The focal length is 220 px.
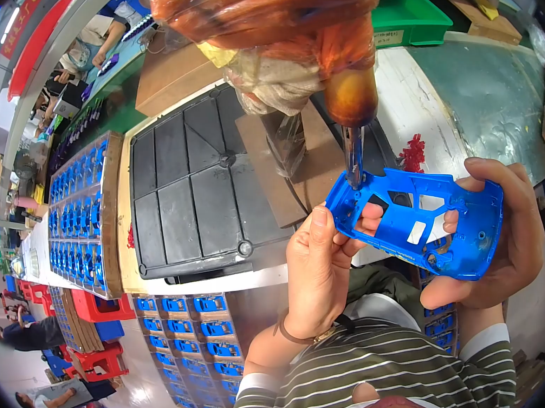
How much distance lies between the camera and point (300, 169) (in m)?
0.235

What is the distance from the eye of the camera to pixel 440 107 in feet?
0.927

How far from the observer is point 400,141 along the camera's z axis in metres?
0.301

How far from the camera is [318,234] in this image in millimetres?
154

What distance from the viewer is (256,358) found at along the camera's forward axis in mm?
287

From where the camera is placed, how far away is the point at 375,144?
0.234m

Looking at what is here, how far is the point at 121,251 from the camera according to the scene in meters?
0.447

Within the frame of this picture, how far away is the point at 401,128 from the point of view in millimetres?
301
